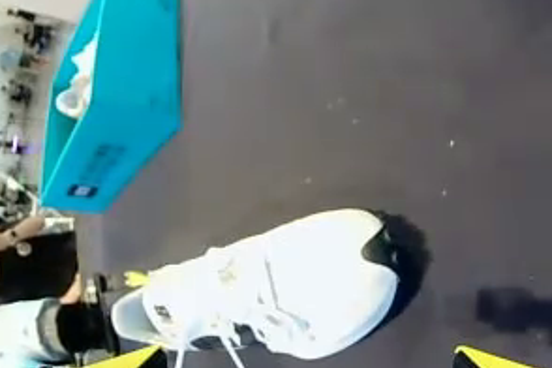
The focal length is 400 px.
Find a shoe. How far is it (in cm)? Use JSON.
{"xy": [305, 288], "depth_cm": 25.5}
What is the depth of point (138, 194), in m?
0.609
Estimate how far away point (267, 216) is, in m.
0.384
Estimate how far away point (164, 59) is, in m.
0.536
